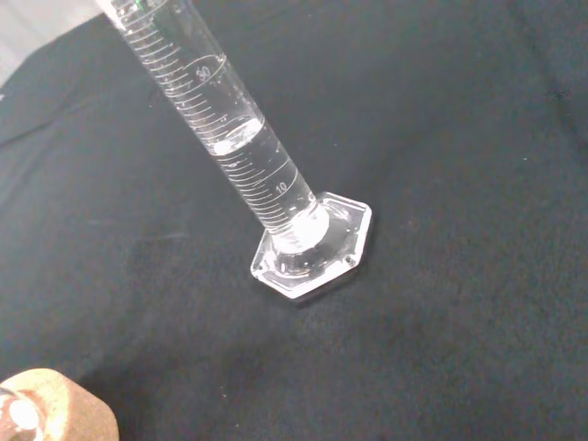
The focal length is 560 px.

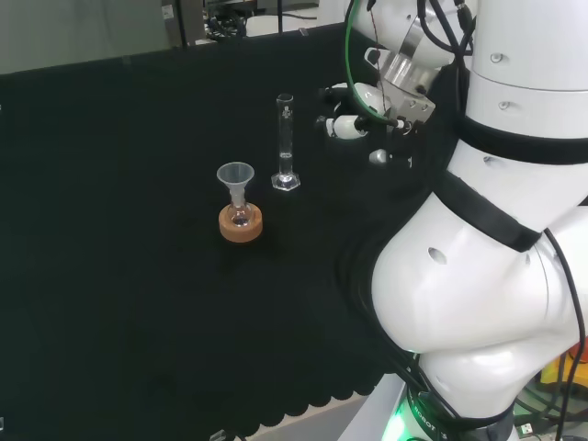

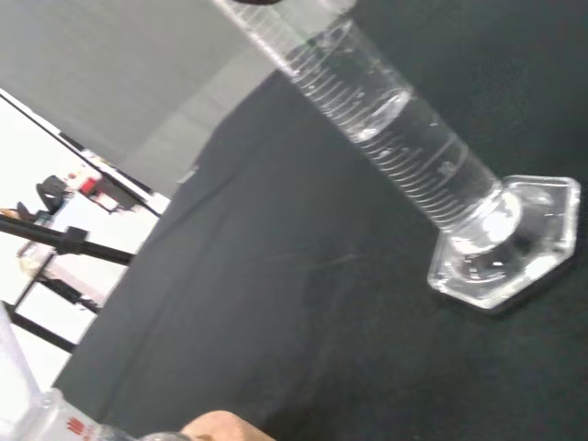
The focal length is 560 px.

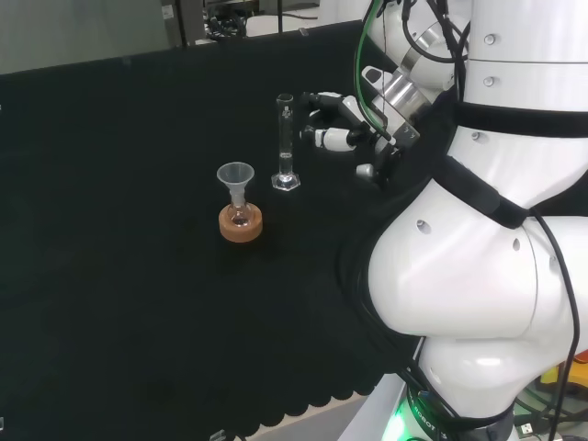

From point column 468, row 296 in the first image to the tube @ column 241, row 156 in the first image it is 10.1 cm.
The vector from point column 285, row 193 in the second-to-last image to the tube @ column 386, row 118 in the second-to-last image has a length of 26.9 cm.
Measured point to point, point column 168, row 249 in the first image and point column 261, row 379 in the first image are 12.3 cm apart.
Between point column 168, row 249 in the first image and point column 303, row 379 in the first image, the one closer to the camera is point column 303, row 379 in the first image.
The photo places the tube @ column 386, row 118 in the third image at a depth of 18.0 cm.
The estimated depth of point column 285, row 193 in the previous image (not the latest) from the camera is 44.6 cm.
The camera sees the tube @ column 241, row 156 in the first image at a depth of 21.9 cm.
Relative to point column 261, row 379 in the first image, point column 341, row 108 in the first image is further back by 11.3 cm.
